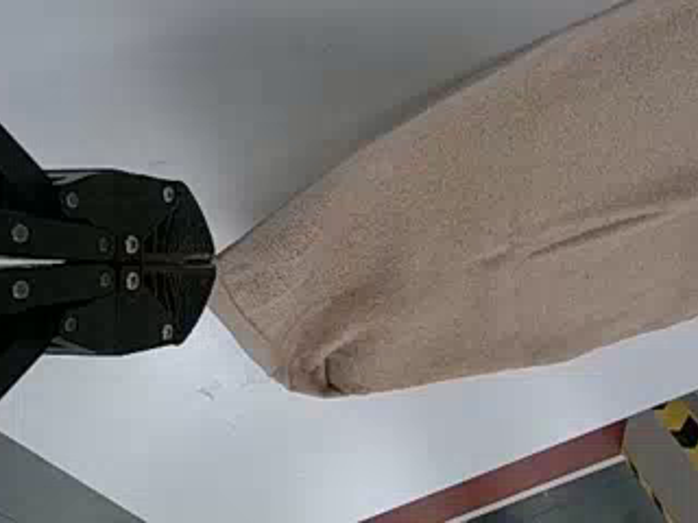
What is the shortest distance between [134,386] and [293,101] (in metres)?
0.240

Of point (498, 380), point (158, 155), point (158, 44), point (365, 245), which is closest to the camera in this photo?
point (158, 44)

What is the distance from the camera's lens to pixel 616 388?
1.682ft

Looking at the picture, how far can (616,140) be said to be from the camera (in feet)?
1.009

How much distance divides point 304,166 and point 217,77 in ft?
0.224

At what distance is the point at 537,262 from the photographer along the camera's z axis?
0.358m

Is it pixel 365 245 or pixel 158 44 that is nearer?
pixel 158 44

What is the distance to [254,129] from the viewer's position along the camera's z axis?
268 mm

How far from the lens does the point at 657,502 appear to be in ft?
7.917

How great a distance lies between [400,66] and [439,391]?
298mm

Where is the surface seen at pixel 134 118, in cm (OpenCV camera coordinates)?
(-11.3, -7.5, 25.4)

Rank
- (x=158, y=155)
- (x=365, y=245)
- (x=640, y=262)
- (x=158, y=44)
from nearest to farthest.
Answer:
1. (x=158, y=44)
2. (x=158, y=155)
3. (x=365, y=245)
4. (x=640, y=262)

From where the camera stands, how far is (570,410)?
0.519 meters

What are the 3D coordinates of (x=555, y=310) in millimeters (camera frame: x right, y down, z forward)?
(180, 43, 404)

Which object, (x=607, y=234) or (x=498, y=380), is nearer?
(x=607, y=234)

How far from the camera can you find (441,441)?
49.8 cm

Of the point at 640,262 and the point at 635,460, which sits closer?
the point at 640,262

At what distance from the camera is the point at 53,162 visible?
0.834 feet

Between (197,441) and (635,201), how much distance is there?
1.306ft

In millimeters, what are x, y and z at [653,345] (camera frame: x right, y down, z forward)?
(317, 87, 474)

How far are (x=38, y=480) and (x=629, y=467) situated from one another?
10.279 feet

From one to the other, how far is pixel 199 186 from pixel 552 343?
1.088ft

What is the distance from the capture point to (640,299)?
41.2 cm
